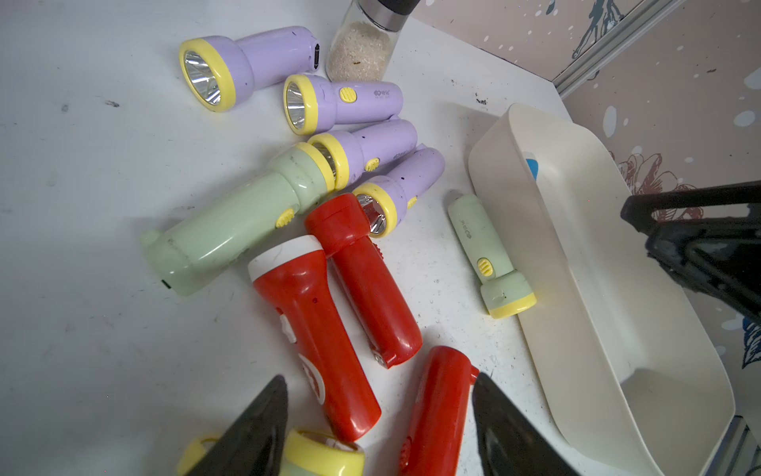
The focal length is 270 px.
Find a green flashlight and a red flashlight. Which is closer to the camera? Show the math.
Green flashlight: at (508, 296), depth ≈ 25.0 cm
Red flashlight: at (289, 270), depth ≈ 15.6 cm
Comparison: 15.6 < 25.0
Closer to the camera: red flashlight
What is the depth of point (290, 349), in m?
0.183
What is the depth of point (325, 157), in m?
0.205
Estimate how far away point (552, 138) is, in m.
0.402
